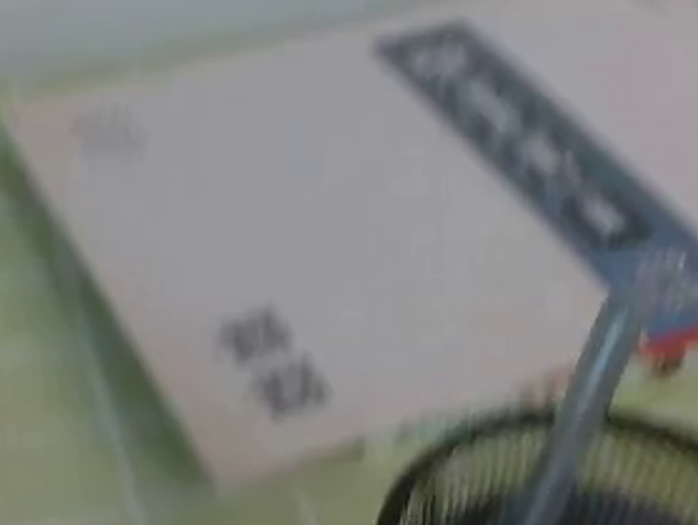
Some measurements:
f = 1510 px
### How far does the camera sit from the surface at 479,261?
0.502 meters.

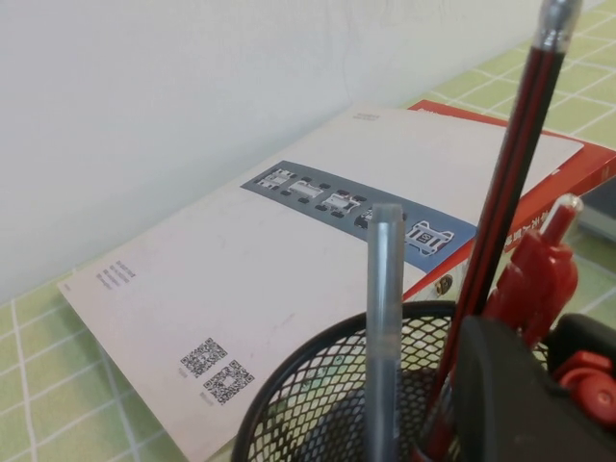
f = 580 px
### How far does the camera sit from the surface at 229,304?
0.343 meters.

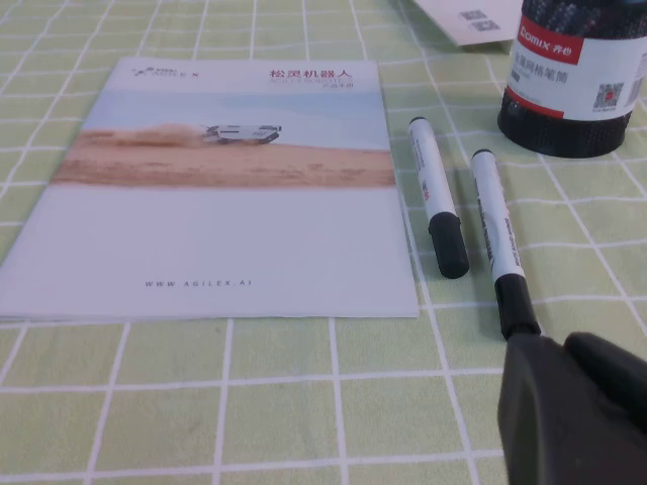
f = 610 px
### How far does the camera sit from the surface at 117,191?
0.370 meters.

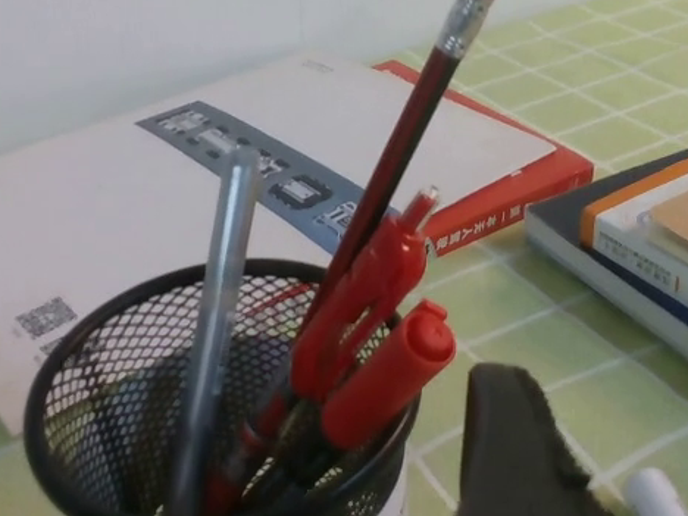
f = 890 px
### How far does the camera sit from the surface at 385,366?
0.178 meters.

